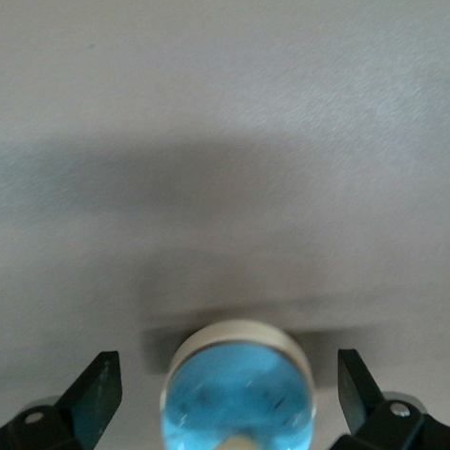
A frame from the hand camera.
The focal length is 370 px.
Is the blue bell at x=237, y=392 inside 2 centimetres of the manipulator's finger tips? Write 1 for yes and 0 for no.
0
